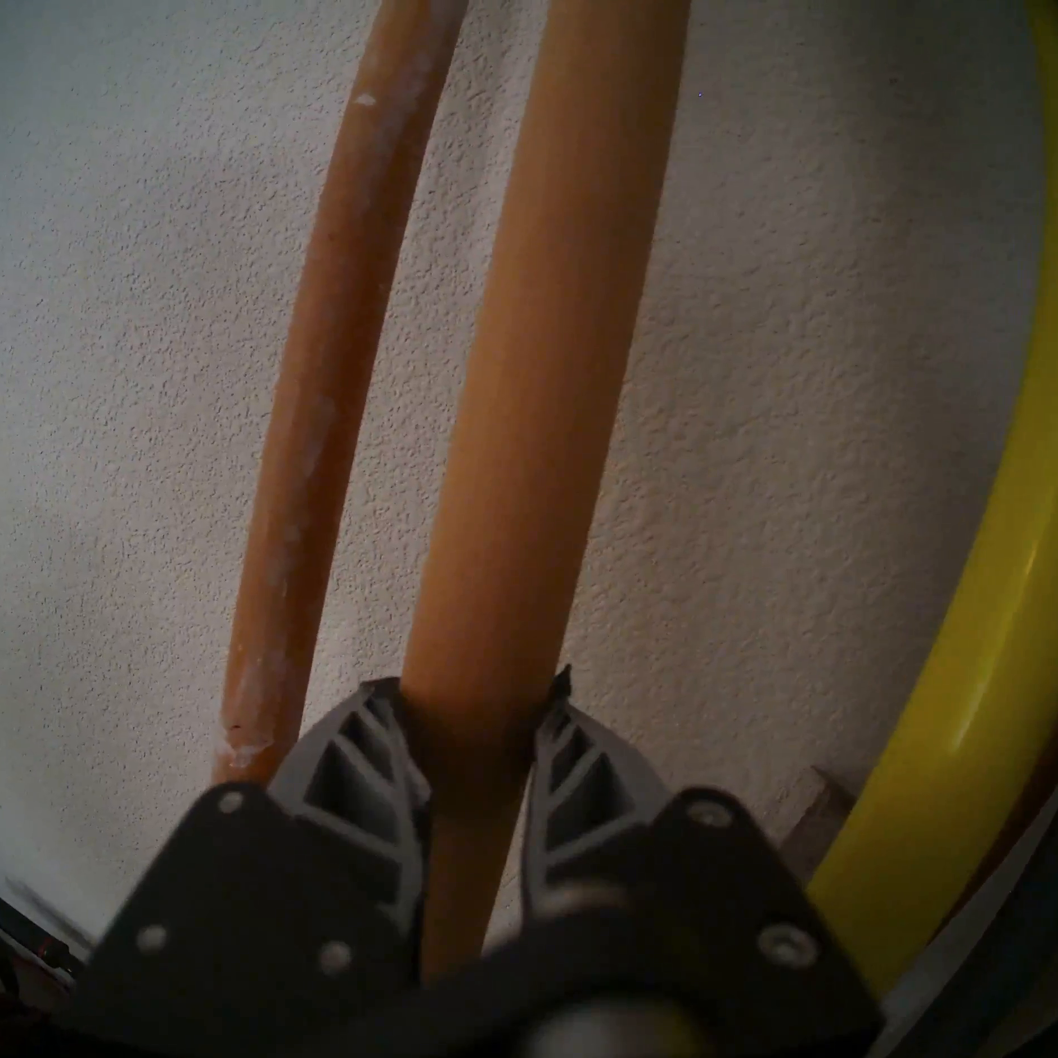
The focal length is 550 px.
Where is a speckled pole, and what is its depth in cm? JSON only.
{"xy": [329, 387], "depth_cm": 13.8}
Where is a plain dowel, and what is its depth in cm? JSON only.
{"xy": [531, 387], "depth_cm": 9.2}
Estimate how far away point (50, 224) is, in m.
0.254
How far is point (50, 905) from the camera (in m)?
0.468
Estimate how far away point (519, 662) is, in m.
0.099
